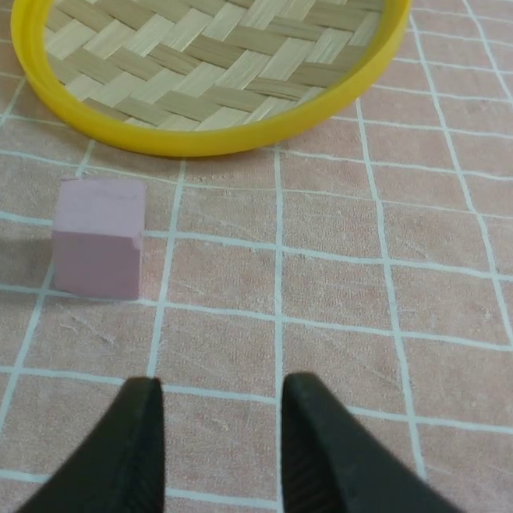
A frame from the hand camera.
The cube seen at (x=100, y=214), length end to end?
about 5 cm
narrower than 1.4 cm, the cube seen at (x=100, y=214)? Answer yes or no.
no
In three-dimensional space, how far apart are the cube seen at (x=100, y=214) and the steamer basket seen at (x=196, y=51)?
about 18 cm
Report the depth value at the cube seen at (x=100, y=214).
about 27 cm
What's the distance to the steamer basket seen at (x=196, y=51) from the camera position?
about 41 cm
